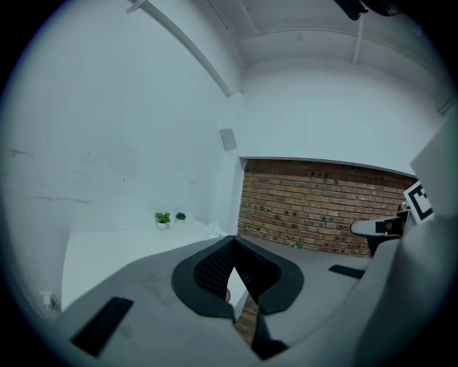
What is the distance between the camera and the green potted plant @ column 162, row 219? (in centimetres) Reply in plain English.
Close to 52.3 centimeters.

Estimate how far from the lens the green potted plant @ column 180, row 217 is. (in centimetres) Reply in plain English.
Close to 63.5 centimeters.

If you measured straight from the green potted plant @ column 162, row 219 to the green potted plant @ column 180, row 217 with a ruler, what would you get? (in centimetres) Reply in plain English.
About 12.7 centimeters.

